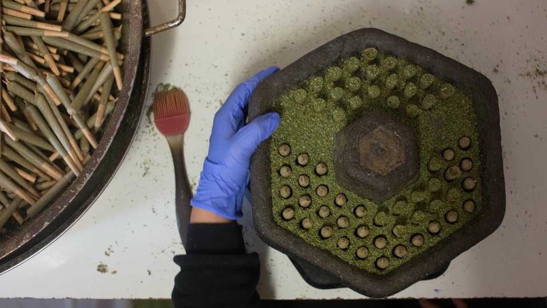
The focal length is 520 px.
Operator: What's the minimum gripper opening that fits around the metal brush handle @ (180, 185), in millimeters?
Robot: About 17 mm across.
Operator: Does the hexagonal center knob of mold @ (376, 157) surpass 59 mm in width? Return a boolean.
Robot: true
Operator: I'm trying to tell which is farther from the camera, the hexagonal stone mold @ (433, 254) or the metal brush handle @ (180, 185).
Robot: The metal brush handle, I'd say.
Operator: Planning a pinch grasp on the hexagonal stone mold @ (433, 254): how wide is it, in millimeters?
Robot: Around 279 mm, I'd say.
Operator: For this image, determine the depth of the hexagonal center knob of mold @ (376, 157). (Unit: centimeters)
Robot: It's roughly 50.0 cm from the lens.
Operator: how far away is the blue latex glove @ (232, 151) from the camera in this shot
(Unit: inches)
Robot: 22.7 in from the camera.
